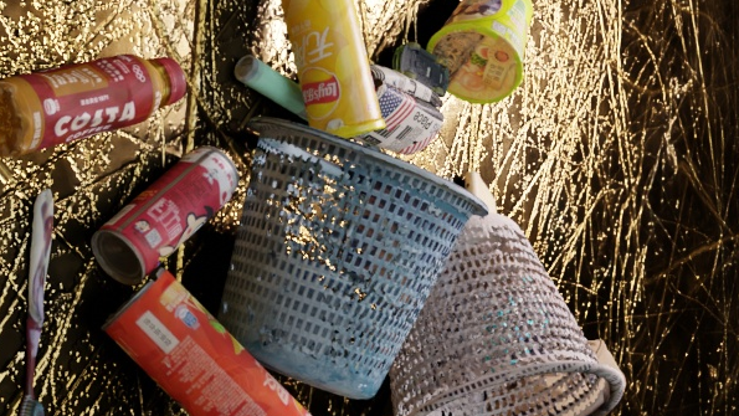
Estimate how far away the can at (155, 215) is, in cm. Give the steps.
Edge pixels: (104, 271), (228, 156)
Actual size ≈ 13.9 cm
Size in the image = sqrt((228 - 104)^2 + (271 - 156)^2) = 169 px
Focal length ≈ 1140 px
Depth = focal length * actual size / size in the image = 1140 * 13.9 / 169 = 93.8 cm
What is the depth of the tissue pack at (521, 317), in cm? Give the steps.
Edge pixels: (535, 256), (531, 364)
Actual size ≈ 13.1 cm
Size in the image = sqrt((535 - 531)^2 + (364 - 256)^2) = 108 px
Depth = focal length * actual size / size in the image = 1140 * 13.1 / 108 = 138.3 cm
